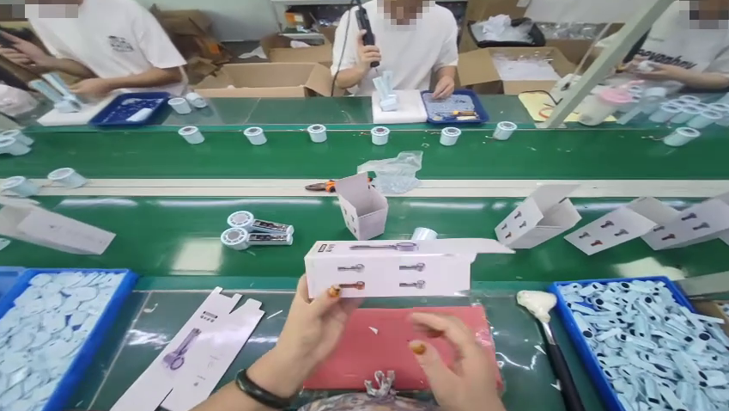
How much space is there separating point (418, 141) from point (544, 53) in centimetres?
130.6

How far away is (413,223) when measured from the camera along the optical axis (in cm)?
101.8

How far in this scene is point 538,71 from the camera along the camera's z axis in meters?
1.470

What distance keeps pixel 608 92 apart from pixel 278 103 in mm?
1187

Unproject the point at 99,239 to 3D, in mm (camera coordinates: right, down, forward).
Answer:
(-676, 113, 698)

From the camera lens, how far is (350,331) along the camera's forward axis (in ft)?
1.767

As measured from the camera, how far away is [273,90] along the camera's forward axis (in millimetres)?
1562

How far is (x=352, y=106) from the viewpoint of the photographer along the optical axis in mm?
1191

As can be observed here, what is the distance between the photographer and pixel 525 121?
38.93 inches

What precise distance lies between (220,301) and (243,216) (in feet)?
0.854

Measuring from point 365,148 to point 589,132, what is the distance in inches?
30.68

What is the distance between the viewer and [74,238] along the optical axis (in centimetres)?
64.1

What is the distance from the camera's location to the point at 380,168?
26.96 inches

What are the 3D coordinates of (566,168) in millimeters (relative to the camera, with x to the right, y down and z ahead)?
(693, -169, 924)

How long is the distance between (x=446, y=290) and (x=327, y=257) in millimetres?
154

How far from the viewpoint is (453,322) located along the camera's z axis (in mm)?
297

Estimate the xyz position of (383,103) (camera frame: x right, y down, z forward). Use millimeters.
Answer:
(71, -508, 1025)

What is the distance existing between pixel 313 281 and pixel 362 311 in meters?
0.286
